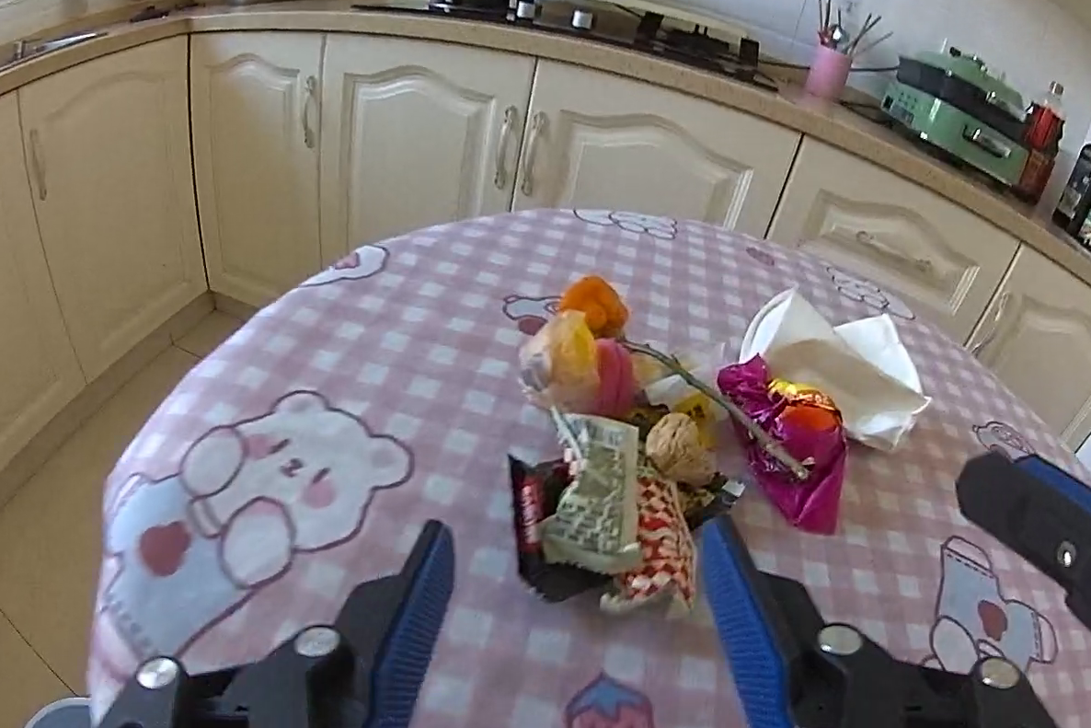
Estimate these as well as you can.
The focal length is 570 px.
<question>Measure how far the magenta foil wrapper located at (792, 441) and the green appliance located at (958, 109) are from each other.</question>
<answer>883 mm</answer>
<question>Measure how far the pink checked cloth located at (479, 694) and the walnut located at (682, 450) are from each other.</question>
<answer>110 mm</answer>
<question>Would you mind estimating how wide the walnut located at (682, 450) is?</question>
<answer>30 mm</answer>
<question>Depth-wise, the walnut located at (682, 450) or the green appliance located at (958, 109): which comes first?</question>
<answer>the walnut</answer>
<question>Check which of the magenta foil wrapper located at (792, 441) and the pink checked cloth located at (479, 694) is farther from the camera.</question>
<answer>the magenta foil wrapper</answer>
